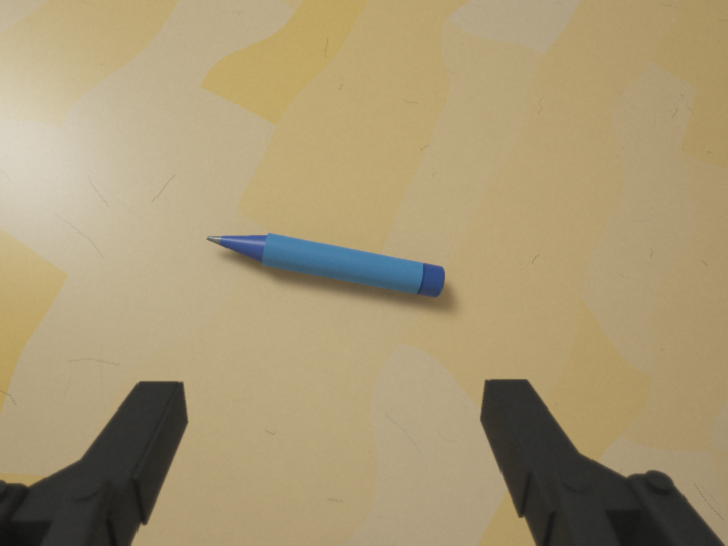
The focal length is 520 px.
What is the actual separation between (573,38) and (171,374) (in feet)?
0.897

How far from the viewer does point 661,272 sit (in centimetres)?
25.4

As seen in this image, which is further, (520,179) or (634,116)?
(634,116)

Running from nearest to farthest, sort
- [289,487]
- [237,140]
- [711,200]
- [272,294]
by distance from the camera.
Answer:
[289,487], [272,294], [237,140], [711,200]

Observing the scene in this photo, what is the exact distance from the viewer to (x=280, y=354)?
0.695 ft

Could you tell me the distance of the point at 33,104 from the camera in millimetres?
229

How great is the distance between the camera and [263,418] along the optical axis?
0.666ft

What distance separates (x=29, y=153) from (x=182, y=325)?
0.100 metres

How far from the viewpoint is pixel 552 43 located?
11.43 inches

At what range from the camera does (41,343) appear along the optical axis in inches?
7.82

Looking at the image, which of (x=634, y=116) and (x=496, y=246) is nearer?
(x=496, y=246)

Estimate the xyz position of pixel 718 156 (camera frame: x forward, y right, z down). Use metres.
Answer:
(0.284, 0.192, -0.063)

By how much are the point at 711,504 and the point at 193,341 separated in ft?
0.742

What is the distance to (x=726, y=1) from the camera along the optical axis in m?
0.326

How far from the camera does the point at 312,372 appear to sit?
21.2 centimetres

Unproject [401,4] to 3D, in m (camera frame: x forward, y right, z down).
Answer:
(0.282, 0.020, -0.145)

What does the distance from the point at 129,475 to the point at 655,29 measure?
35.1 cm
